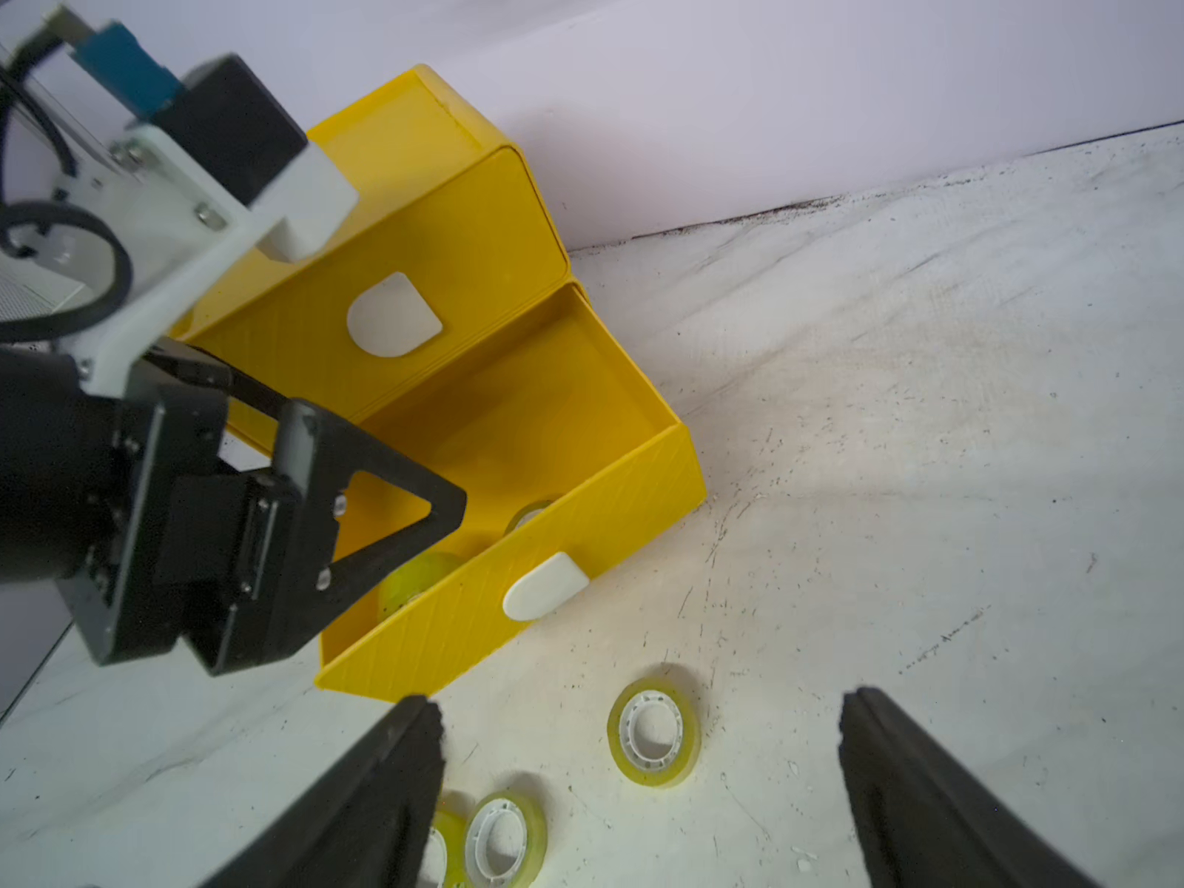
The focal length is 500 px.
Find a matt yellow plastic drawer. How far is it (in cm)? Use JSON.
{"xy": [518, 402], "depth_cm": 34.0}
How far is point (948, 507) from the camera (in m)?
0.301
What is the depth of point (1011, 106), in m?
0.419
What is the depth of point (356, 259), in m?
0.227
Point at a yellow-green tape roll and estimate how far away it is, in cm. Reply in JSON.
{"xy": [656, 763], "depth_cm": 26.2}
